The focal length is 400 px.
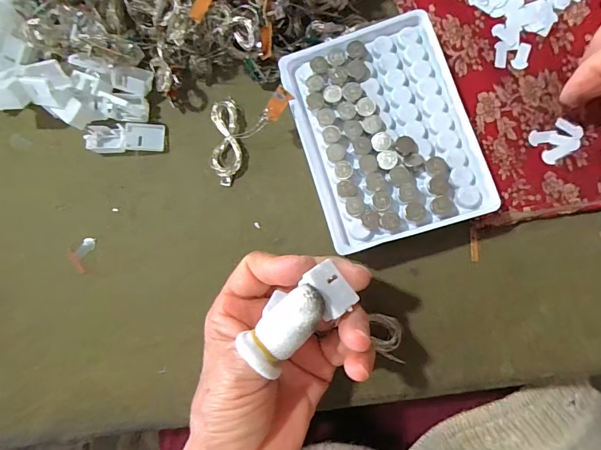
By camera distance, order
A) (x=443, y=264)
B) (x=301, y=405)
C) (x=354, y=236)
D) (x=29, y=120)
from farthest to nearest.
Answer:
(x=29, y=120)
(x=443, y=264)
(x=354, y=236)
(x=301, y=405)

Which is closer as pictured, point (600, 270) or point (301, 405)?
point (301, 405)

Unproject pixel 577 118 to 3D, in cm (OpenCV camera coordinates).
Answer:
(17.3, -6.7, 26.5)

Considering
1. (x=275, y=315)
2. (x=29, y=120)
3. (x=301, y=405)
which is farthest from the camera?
(x=29, y=120)

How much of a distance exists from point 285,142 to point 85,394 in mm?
228

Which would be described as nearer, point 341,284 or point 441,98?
point 341,284

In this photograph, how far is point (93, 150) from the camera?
28.6 centimetres

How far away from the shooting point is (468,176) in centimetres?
23.9

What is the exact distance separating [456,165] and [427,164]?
1.8 centimetres

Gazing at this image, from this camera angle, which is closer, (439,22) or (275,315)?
(275,315)

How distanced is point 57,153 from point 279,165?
168 millimetres

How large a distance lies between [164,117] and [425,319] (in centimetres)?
22.8

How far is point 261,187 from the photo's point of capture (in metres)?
0.28

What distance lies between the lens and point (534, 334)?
0.26 metres

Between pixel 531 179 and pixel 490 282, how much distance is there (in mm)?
68

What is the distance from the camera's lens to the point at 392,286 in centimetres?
26.5

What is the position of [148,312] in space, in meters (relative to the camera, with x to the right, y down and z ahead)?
(-0.110, 0.063, 0.282)

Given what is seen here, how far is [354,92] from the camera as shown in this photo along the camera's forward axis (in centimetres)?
24.6

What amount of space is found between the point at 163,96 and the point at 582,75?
0.26m

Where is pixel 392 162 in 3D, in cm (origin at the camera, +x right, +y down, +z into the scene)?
(5.3, -3.6, 23.7)

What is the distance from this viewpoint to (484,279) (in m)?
0.27

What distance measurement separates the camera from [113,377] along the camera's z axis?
0.28 meters

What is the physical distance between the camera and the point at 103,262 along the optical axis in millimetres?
286
